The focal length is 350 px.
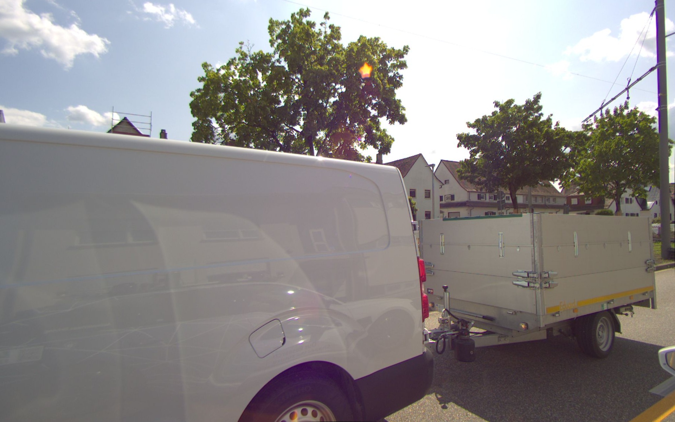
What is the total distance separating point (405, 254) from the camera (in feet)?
7.37

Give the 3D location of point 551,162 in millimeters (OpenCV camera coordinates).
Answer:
(13903, -3220, 22781)

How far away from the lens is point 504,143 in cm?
2436

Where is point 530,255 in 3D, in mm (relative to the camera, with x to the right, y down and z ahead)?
(2054, 439, 3728)

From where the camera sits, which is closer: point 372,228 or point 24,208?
point 24,208

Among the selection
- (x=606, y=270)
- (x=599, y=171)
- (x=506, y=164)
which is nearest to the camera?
(x=606, y=270)

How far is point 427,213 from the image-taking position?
245cm

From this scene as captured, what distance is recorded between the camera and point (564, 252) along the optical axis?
11.3 ft

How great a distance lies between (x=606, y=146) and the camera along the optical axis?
30.2 metres

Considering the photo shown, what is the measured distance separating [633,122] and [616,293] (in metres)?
36.3

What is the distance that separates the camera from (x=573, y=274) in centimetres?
355

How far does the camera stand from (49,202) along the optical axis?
1400mm

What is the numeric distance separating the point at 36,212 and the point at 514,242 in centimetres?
404

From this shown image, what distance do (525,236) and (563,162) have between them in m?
24.3

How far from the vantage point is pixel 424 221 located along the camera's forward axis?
2.41m

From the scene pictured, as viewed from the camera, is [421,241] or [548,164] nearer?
[421,241]

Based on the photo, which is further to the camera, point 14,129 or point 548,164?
point 548,164

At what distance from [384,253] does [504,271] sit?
8.17 feet

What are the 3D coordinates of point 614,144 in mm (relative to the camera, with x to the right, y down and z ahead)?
(23513, -5740, 29699)

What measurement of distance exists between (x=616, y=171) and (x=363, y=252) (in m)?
36.8

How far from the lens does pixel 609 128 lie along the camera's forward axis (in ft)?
104

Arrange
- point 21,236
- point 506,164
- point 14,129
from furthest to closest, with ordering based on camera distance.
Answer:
point 506,164
point 14,129
point 21,236

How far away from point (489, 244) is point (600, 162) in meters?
33.4
